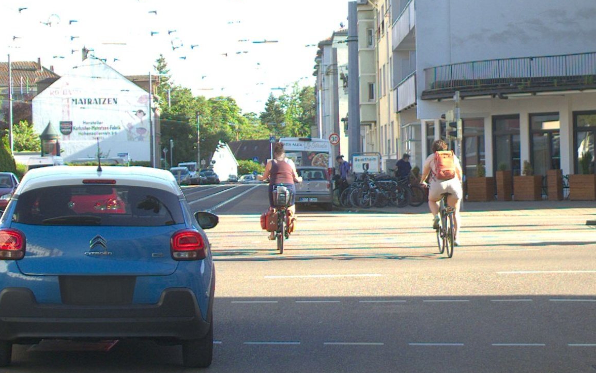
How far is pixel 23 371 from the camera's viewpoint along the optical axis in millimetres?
12852

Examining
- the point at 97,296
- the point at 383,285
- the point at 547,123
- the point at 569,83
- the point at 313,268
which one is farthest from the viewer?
the point at 547,123

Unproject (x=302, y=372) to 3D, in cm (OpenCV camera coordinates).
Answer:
(3, 137, 1313)

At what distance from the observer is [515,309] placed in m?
18.1

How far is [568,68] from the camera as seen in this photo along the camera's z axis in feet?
211

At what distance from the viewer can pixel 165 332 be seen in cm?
1227

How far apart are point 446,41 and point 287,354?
5099 cm

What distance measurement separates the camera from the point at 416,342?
50.0ft

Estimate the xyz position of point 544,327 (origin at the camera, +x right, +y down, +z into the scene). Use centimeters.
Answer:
(229, 130, 1646)

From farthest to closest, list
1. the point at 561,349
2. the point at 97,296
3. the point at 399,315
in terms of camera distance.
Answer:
the point at 399,315 → the point at 561,349 → the point at 97,296

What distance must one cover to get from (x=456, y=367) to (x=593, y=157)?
4810 centimetres

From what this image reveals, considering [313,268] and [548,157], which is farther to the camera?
[548,157]

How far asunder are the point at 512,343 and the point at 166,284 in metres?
3.95

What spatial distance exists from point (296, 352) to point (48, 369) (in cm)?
234

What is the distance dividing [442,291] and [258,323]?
3.91 metres

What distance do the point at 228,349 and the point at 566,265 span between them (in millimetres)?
11077

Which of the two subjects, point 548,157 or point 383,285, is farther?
point 548,157

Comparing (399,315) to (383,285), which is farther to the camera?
(383,285)

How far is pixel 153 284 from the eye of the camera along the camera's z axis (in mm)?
12308

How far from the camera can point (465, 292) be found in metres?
20.2

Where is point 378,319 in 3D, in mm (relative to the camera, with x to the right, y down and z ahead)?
(771, 1275, 17019)

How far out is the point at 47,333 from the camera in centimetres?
1217

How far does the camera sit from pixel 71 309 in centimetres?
1221
